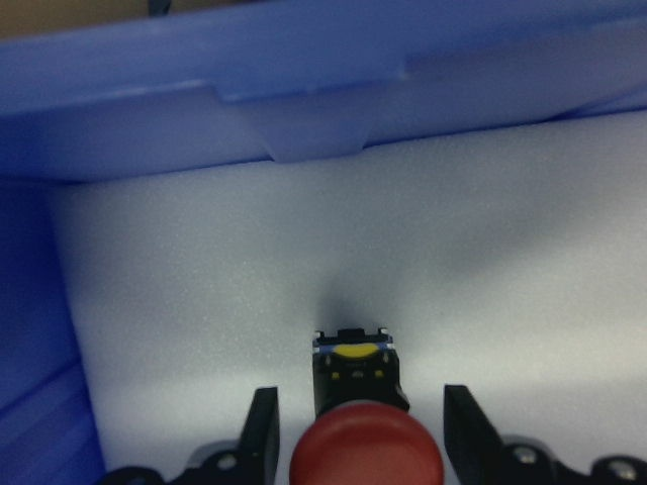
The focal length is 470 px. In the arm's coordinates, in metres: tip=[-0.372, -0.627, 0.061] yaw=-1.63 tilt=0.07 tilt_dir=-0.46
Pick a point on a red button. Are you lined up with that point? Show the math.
Red button: at (363, 449)
Going straight down, the gripper lands at: (360, 411)
Offset right in the picture ≈ -0.003 m
Offset up in the picture ≈ 0.010 m (measured parallel to the ground, though from here the point appears below the landing spot)
Picture right, in the arm's axes = (cos(yaw), sin(yaw)) = (cos(-1.63), sin(-1.63)) = (-0.059, -0.998)
Picture up, in the arm's axes = (-sin(yaw), cos(yaw)) = (0.998, -0.059)
Move = offset right · picture right + offset up · picture up = -0.003 · (-0.059, -0.998) + 0.010 · (0.998, -0.059) = (0.010, 0.002) m
New position = tip + move = (-0.372, -0.627) + (0.010, 0.002) = (-0.362, -0.625) m
Length of the move = √(0.010² + 0.002²) = 0.010 m
Lined up (within 0.02 m)? 0.010 < 0.02, so yes
